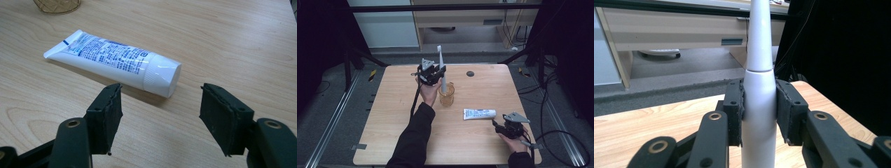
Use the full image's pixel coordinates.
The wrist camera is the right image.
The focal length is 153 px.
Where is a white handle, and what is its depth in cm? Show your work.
Location: (759, 115)
Opposite edges: (743, 83), (775, 84)
Size in the image = √((775 - 743)² + (84 - 83)²) = 32 px
True size ≈ 2.0 cm
Depth = focal length × true size / size in the image = 153 × 2.0 / 32 = 9.6 cm
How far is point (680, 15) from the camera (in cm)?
106.0
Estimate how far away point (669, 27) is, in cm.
108.1
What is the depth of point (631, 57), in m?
1.433
